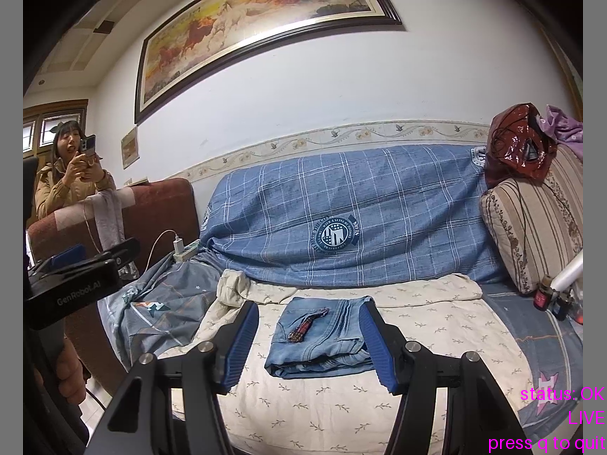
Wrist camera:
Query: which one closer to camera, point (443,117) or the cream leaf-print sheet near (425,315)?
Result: cream leaf-print sheet near (425,315)
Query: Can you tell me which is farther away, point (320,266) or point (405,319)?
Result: point (320,266)
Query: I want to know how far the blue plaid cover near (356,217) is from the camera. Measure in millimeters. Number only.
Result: 680
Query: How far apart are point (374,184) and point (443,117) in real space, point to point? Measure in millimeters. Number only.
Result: 594
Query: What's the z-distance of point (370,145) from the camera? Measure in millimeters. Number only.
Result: 867
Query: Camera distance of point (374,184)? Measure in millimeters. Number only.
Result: 659
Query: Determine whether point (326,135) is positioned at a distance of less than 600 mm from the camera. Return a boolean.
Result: False
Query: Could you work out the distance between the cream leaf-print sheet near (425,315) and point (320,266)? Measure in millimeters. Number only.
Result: 359
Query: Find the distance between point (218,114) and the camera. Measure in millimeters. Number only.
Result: 997
